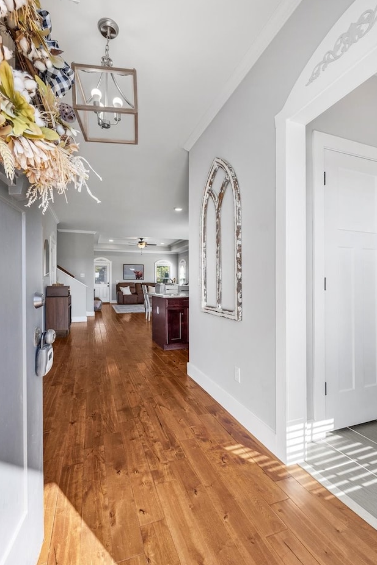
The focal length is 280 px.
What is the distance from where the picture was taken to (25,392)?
0.97 meters

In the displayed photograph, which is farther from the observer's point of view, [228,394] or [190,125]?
[190,125]

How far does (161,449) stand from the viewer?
5.99 ft

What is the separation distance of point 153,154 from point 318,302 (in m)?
2.74

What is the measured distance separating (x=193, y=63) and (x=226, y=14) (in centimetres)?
44

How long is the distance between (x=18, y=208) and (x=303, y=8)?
1809mm

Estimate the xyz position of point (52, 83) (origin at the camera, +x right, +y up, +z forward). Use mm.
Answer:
(-412, 601, 856)

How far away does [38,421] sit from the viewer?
1155 mm

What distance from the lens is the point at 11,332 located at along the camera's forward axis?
0.87 m

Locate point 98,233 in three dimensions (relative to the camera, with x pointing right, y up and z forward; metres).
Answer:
(-2.96, 1.59, 9.23)

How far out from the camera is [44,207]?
0.84m

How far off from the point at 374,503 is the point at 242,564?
757 mm

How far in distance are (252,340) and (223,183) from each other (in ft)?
4.45

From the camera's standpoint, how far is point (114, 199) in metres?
5.40

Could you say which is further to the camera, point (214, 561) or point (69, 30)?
point (69, 30)

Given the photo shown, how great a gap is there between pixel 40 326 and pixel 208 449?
1.33 meters

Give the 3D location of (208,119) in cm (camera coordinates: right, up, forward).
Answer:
(19, 155, 268)

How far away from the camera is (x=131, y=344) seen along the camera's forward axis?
16.2 feet

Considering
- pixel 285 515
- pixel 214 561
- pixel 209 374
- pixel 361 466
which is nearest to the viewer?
pixel 214 561

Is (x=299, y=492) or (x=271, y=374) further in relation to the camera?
(x=271, y=374)

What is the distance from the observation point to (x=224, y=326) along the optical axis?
2437mm

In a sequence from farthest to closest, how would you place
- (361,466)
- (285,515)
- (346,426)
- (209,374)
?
1. (209,374)
2. (346,426)
3. (361,466)
4. (285,515)

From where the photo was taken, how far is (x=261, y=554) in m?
1.11
